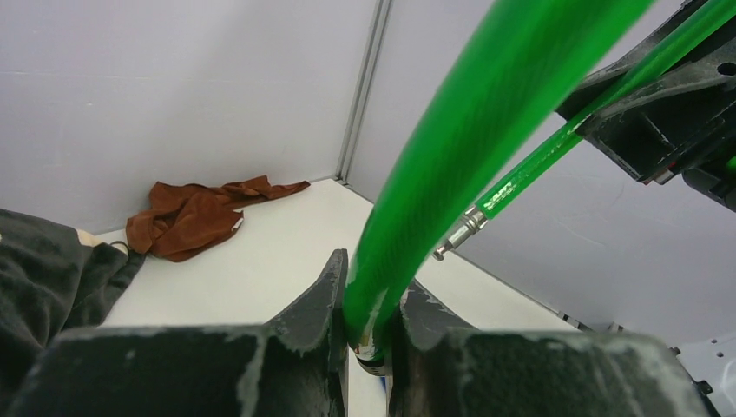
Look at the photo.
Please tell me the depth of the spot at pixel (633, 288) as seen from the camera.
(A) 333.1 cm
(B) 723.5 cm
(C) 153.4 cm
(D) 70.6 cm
(D) 70.6 cm
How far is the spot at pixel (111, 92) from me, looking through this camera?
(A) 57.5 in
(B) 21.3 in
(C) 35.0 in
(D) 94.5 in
(B) 21.3 in
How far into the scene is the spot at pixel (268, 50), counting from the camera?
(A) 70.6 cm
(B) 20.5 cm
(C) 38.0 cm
(A) 70.6 cm
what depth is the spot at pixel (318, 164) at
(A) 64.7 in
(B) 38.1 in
(B) 38.1 in
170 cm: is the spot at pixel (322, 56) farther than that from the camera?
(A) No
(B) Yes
(A) No
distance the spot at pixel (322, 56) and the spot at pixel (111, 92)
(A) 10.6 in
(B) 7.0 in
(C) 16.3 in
(C) 16.3 in
